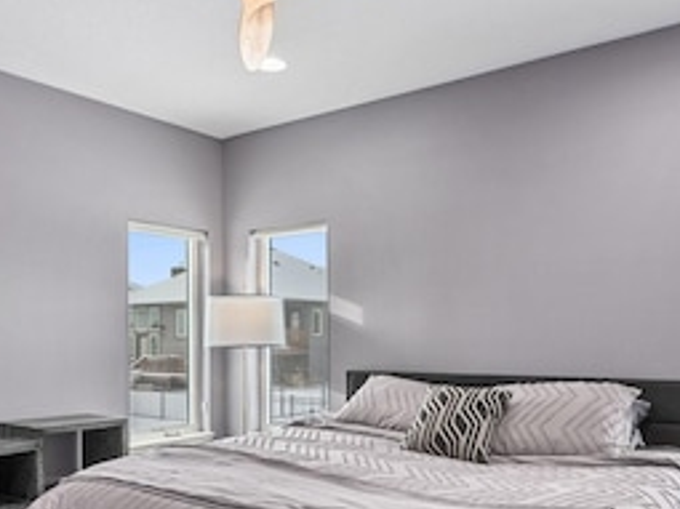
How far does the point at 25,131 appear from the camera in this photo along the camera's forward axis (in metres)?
4.13

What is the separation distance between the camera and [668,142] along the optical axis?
3.59 meters

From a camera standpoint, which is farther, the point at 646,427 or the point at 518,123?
the point at 518,123

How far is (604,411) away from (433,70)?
2113 millimetres

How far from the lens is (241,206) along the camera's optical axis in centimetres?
532

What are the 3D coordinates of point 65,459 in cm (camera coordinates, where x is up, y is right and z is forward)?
(-125, -165, 409)

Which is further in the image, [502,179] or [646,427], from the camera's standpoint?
[502,179]

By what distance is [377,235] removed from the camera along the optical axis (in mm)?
4605

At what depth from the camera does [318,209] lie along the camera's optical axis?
490 centimetres

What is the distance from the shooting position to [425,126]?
4462mm

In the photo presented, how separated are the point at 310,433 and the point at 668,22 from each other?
8.78 ft

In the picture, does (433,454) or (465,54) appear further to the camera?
(465,54)

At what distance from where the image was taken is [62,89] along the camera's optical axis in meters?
4.34

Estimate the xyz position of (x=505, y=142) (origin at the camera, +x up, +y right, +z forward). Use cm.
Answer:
(60, 93, 412)

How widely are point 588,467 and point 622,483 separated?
14.7 inches

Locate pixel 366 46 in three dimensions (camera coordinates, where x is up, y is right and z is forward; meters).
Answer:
(1.04, 0.13, 3.80)

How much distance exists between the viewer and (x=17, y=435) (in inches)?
146

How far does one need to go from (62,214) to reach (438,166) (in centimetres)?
228

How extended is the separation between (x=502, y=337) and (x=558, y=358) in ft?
1.13

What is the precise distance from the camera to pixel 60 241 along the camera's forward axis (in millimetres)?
4257

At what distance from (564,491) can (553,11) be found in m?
2.19
